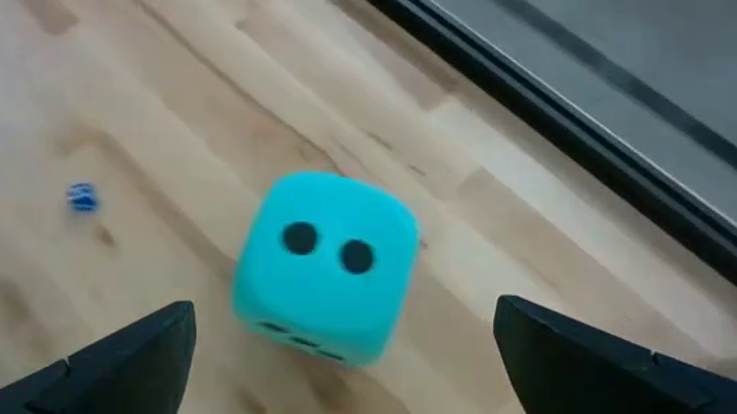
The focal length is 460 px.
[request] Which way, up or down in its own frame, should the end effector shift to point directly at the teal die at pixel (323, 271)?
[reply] In the end effector's frame, the vertical direction toward the teal die at pixel (323, 271) is down.
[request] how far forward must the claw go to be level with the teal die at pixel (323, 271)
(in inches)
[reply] For the fingertips to be even with the teal die at pixel (323, 271), the arm must advance 3.9 in.
